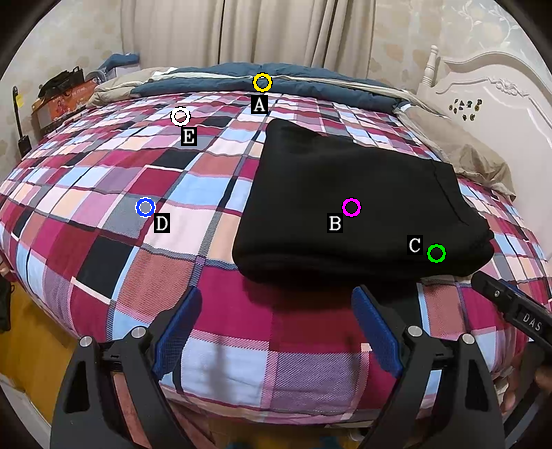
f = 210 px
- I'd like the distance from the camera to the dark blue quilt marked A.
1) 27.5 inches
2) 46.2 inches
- 1) 27.5 inches
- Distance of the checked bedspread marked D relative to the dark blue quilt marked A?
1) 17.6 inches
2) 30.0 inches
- 2) 30.0 inches
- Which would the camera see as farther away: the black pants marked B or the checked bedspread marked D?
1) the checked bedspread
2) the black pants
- 1) the checked bedspread
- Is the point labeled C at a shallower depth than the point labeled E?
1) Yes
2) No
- 1) Yes
